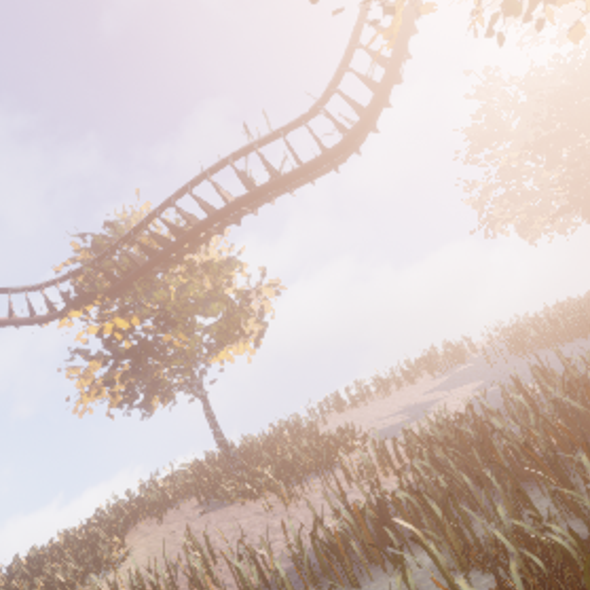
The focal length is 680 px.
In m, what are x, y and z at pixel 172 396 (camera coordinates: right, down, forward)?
(-5.82, 4.43, 31.69)

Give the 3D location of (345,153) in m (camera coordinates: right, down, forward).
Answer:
(1.47, -4.60, 21.82)

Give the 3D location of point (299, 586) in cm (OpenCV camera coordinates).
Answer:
(-14, 520, 1401)

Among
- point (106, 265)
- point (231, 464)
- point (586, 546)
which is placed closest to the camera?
point (586, 546)

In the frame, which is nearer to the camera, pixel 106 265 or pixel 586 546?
pixel 586 546

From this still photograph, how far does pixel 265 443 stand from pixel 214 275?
8468mm

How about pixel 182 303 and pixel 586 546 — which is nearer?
pixel 586 546

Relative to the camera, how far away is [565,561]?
934cm

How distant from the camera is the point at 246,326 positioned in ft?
88.1

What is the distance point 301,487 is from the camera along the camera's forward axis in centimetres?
2180

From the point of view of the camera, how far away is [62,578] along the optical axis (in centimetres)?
2182

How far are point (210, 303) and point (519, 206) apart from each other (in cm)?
3168

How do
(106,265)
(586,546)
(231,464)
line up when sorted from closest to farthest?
1. (586,546)
2. (231,464)
3. (106,265)

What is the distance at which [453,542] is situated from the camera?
11.2 metres

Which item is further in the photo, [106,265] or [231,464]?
[106,265]

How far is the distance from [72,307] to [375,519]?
1727 centimetres

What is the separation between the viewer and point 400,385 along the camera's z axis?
3835 cm

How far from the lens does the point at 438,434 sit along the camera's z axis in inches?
705

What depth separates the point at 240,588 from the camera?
1508cm

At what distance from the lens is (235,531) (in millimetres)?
19235

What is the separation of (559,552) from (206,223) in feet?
49.6

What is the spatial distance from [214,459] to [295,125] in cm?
1945

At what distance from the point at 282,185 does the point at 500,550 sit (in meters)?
12.1
